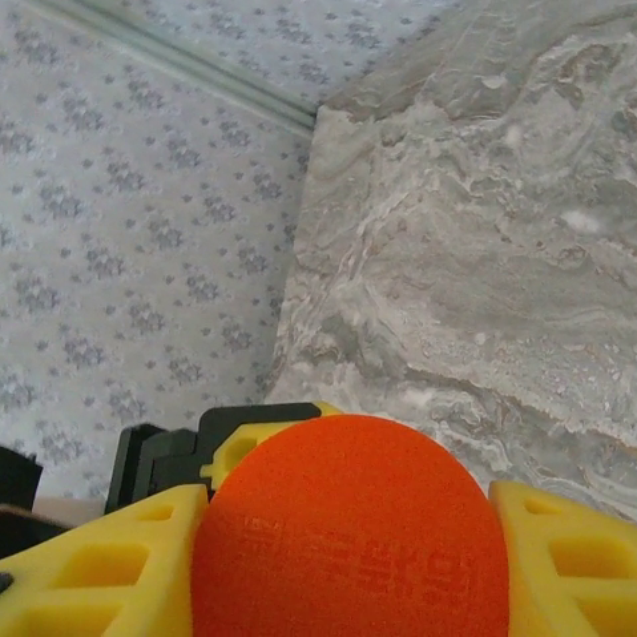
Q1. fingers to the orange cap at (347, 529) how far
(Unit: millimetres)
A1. 17 millimetres

